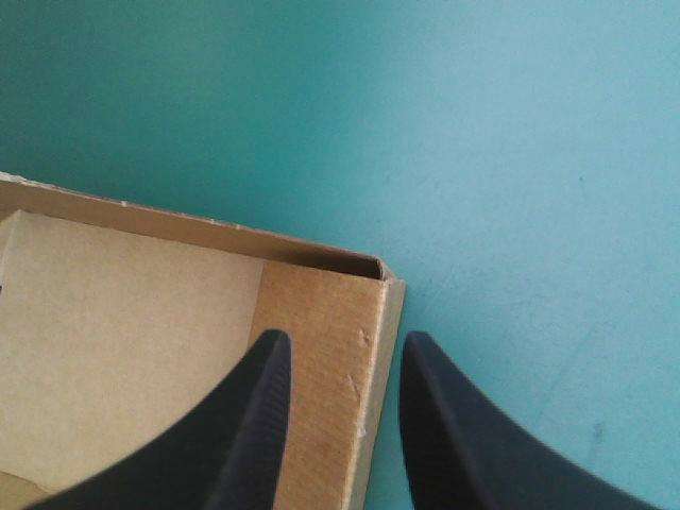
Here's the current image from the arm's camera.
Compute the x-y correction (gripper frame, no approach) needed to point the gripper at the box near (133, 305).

Left 13.9cm / down 9.9cm.

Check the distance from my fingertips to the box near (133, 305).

27.0cm.

